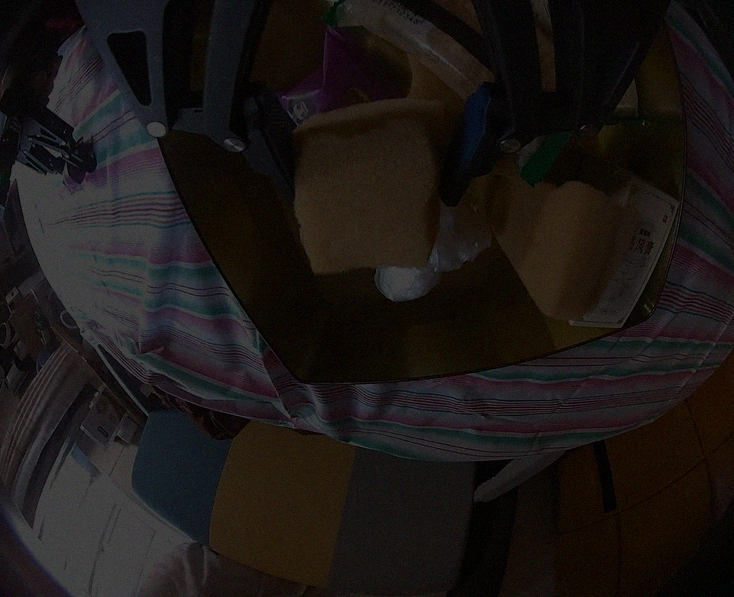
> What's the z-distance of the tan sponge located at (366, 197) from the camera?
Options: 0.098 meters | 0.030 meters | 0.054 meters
0.098 meters
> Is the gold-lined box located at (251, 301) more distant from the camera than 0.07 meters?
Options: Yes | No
Yes
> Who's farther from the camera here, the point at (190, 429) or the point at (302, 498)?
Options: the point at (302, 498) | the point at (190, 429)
the point at (190, 429)
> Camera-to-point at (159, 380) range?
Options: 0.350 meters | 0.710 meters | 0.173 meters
0.350 meters
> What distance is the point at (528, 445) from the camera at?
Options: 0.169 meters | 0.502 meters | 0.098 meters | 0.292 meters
0.292 meters
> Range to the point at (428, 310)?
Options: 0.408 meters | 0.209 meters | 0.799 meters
0.209 meters
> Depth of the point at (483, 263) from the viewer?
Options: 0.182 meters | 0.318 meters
0.182 meters
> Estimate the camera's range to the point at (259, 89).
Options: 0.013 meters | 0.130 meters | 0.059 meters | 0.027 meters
0.059 meters
